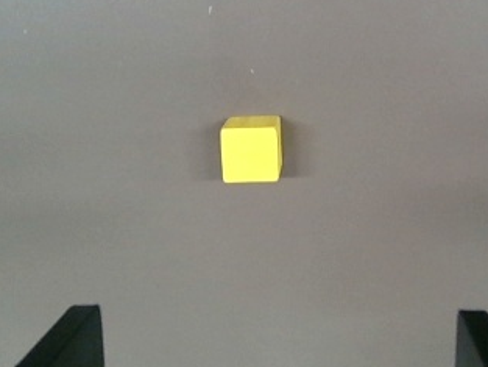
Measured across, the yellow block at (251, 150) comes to 55 millimeters.
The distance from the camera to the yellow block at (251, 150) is 527 millimeters.
